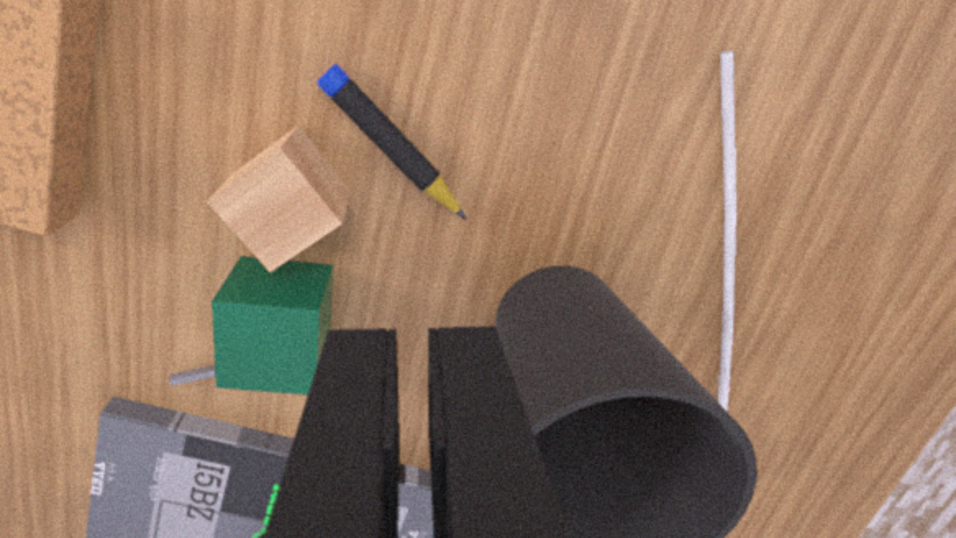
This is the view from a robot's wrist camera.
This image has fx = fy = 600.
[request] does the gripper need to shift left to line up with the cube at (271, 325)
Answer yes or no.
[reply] yes
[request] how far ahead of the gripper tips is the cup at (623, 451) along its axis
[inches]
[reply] Close to 4.4 inches.
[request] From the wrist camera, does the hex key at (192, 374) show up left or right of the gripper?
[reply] Left, as far as I can tell.
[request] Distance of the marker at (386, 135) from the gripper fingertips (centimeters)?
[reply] It measures 16.3 centimeters.
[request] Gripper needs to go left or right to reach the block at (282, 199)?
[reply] The answer is left.
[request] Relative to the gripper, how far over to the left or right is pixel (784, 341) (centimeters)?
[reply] Close to 18.9 centimeters to the right.
